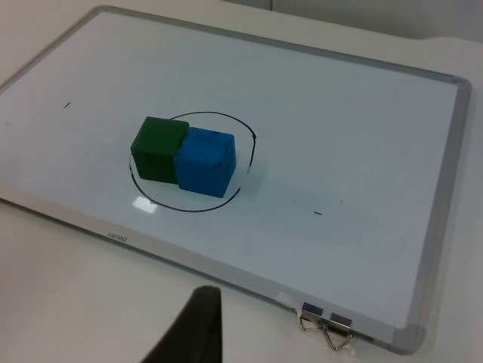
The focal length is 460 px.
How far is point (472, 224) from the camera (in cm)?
46.6
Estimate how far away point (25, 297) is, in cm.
42.7
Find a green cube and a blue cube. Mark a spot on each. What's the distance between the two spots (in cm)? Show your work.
Green cube: at (158, 140), depth ≈ 48.1 cm
Blue cube: at (205, 162), depth ≈ 45.6 cm
Gap in the image plane ≈ 5.7 cm
Depth gap = 48.1 - 45.6 = 2.5 cm
Total distance = √(gap in the image plane² + depth gap²) = √(5.7² + 2.5²) = 6.2 cm
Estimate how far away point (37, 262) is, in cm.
45.0
